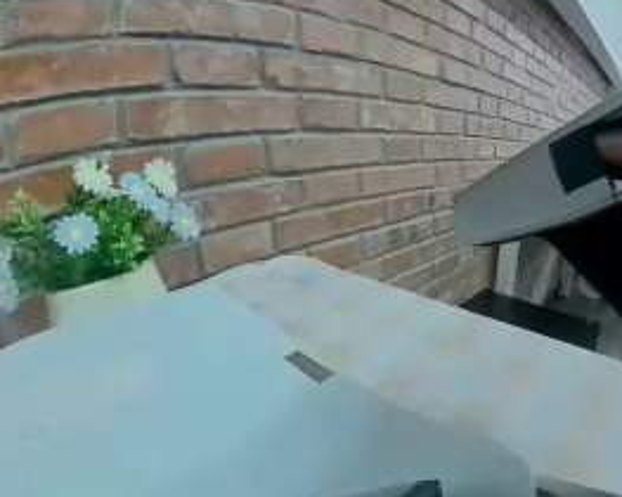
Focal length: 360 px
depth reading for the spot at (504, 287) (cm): 106.2
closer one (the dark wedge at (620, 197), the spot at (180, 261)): dark wedge at (620, 197)
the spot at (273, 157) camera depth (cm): 54.2
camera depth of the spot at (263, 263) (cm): 54.5
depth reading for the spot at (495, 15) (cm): 80.3
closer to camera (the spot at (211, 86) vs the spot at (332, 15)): spot at (211, 86)
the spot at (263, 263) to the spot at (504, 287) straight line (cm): 87.7
